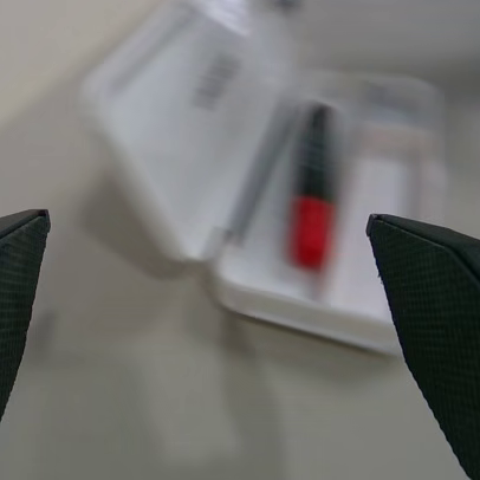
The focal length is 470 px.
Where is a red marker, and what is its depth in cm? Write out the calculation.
Location: (310, 231)
Opposite edges: (295, 185), (332, 188)
Span in the image = sqrt((332 - 295)^2 + (188 - 185)^2) = 37 px
Physical span: about 1.7 cm
Distance from the camera = focal length * physical span / span in the image = 470 * 1.7 / 37 = 21.6 cm
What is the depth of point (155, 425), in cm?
15.7
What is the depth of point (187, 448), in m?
0.151
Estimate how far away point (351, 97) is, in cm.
29.5
